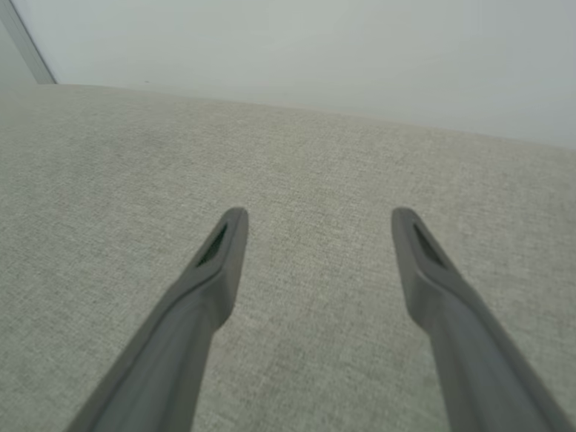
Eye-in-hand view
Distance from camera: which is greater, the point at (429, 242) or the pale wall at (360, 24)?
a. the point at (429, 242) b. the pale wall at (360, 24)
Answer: b.
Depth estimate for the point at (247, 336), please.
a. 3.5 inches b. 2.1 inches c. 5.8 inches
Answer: c.
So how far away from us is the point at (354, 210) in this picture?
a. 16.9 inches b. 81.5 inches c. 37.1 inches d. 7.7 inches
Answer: d.
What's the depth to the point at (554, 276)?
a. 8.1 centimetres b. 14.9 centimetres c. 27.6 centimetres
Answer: b.
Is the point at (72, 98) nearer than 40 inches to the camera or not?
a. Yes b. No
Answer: a.
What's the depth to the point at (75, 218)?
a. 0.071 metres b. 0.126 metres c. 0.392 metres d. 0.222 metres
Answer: d.
